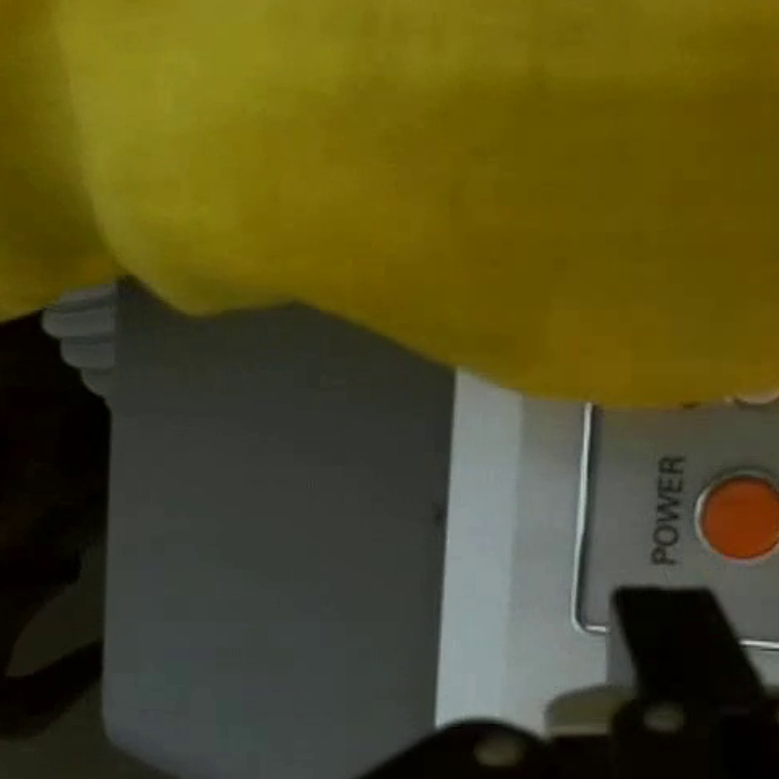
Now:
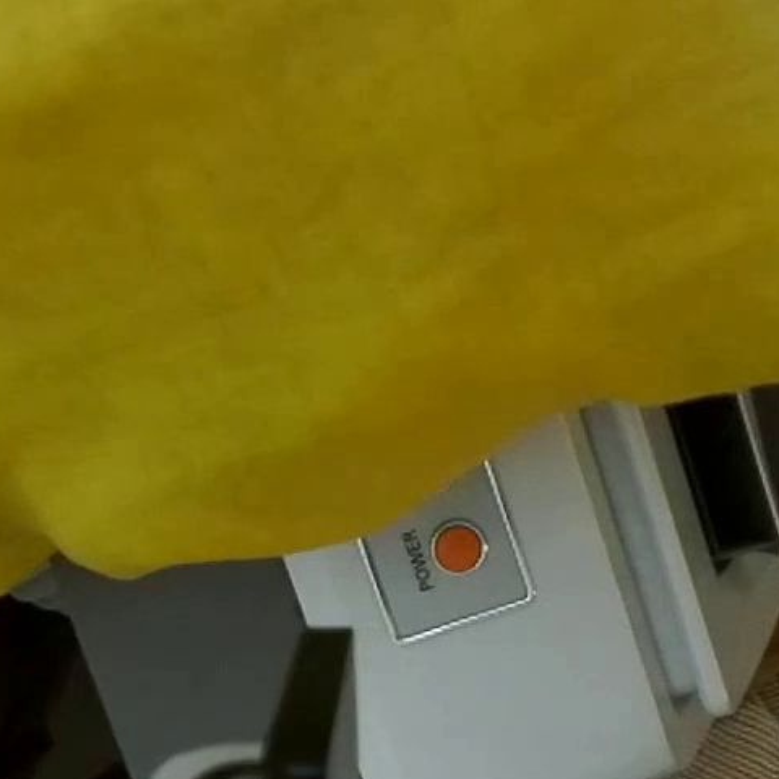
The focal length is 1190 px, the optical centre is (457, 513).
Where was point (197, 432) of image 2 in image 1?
out of view
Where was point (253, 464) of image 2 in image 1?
[533, 108]
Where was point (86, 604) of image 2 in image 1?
[139, 390]
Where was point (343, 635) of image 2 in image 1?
on the gripper
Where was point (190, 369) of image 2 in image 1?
out of view
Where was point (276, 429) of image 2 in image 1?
[629, 24]
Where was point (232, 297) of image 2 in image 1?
out of view
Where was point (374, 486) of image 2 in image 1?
[744, 283]
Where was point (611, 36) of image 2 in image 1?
out of view
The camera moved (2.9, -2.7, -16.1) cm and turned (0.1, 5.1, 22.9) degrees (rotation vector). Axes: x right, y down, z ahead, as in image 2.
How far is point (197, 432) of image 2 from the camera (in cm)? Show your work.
Match in image 1: out of view, so can't triangulate
Depth ≈ 27.8 cm
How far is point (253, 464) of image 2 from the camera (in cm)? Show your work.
Match in image 1: (533, 108)
Lens distortion: small
Without the rotation = (533, 108) rotated by (-0.1, -5.1, -22.9) degrees = (266, 132)
Shift in y = 132 − 464 = -332 px
Pixels from centre = 132 − 513 = -381 px
Depth = (focal length × move down − pixels from centre × move ahead) ÷ shift = (1190 × (-2.7) − (-381) × (-16.1)) ÷ (-332) = (-3213 − 6134.1) ÷ (-332) = -9347.1 ÷ (-332) = 28.2 cm
